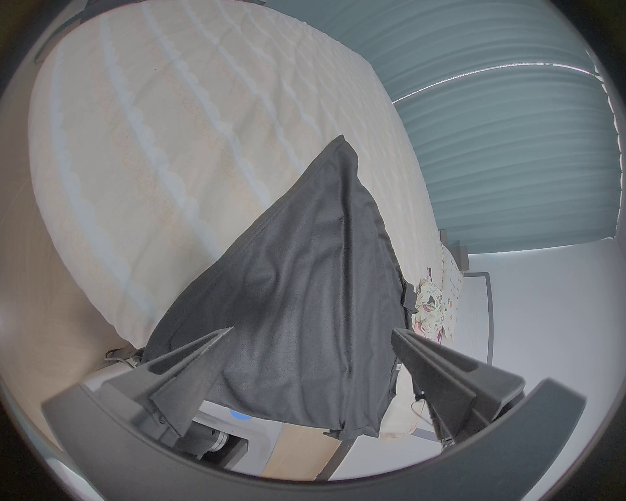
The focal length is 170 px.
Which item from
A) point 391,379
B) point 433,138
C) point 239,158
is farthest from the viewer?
point 433,138

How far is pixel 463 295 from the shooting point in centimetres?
119.1

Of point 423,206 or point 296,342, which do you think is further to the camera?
point 423,206

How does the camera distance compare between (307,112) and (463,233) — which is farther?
(463,233)

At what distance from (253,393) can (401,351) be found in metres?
0.163

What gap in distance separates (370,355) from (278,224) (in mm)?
305

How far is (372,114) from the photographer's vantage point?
17.75 inches

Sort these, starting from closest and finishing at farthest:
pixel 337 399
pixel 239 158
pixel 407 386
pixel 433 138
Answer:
pixel 239 158 < pixel 337 399 < pixel 407 386 < pixel 433 138

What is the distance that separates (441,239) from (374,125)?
1.596 m

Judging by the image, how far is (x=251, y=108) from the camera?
0.162 m

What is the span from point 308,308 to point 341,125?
1.143 feet

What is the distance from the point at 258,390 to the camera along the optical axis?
0.145 meters

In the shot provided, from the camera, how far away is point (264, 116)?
17.4 centimetres

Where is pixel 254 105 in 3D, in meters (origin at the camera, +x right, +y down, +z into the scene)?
(-0.073, -0.181, 0.164)

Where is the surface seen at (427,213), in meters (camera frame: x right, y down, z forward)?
(0.724, -0.234, 0.930)

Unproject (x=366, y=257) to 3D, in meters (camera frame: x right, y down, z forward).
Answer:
(0.095, 0.012, 0.293)

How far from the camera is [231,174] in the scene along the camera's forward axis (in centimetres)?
15.0

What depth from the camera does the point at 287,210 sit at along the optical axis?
0.617 feet

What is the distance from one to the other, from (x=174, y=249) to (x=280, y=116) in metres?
0.211

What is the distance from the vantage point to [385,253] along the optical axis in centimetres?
36.1

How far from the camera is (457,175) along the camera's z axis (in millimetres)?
1113

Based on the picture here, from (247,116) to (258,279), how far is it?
0.614 feet
